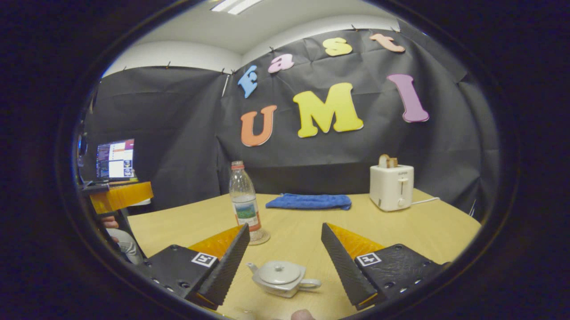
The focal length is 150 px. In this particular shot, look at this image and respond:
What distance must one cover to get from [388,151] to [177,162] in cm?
135.9

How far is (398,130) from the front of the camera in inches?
18.48

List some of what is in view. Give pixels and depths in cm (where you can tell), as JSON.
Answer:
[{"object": "wooden table", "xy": [401, 231]}, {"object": "small white teapot", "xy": [280, 279]}, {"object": "folded blue cloth", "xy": [307, 202], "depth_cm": 54.3}, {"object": "white toaster", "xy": [392, 187], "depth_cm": 34.3}, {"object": "bottle", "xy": [244, 204], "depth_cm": 28.6}]

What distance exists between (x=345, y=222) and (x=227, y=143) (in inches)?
38.98

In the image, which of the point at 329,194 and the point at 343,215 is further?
the point at 329,194

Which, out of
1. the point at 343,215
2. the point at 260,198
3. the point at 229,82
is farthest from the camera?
the point at 229,82

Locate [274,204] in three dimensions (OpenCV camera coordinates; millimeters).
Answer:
(-54, 192, 576)

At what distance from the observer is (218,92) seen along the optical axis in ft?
3.70

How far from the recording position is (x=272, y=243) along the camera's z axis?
0.953ft

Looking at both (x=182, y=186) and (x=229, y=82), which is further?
(x=229, y=82)

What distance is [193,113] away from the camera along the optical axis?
0.97 metres

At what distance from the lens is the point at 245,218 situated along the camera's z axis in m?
0.28

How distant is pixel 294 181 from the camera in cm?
75.9

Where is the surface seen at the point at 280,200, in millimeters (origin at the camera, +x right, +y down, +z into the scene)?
(-29, 181, 606)

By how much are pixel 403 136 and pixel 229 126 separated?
116.5 cm

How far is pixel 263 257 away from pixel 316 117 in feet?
2.35

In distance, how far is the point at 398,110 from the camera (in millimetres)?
446

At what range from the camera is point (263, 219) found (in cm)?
44.5
